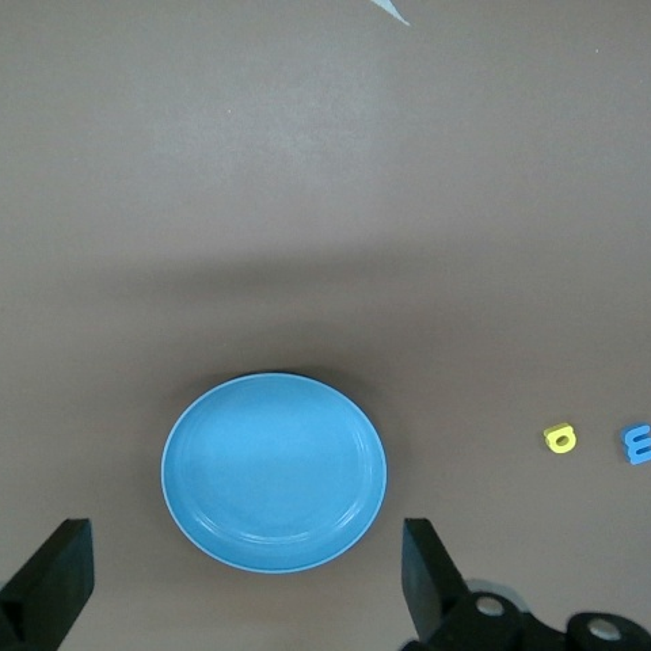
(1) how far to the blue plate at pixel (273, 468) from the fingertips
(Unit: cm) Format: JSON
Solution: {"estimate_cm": 32.1}
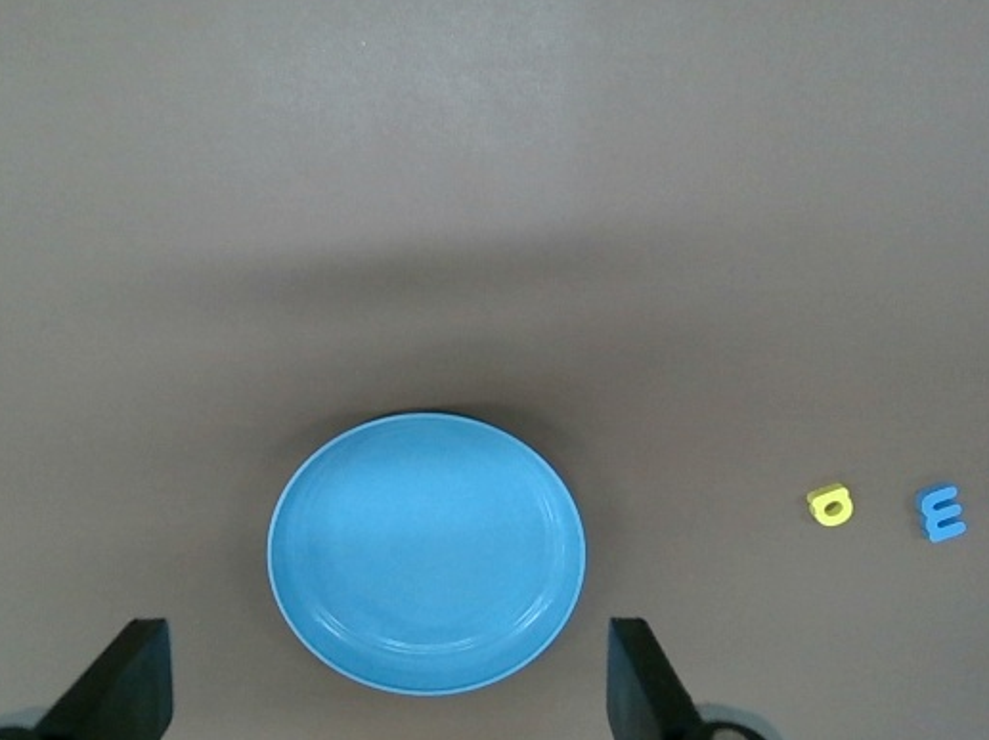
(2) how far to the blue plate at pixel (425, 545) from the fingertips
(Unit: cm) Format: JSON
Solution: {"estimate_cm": 32.1}
